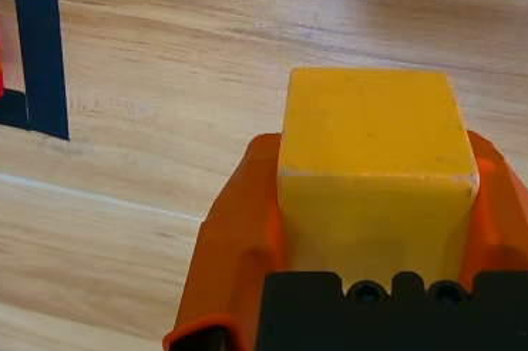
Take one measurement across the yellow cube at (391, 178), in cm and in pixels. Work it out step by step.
Real size ≈ 4.1 cm
Opposite edges: (278, 178), (478, 178)
Size in pixels = 478 - 278 = 200 px
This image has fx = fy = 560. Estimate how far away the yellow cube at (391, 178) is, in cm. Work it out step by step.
Distance = focal length · real size / size in pixels = 560 · 4.1 / 200 = 11.5 cm
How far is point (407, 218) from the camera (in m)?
0.12
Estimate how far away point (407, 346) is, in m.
0.07
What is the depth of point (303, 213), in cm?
11.8
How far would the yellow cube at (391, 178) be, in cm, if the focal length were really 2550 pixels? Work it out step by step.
Distance = focal length · real size / size in pixels = 2550 · 4.1 / 200 = 52.3 cm
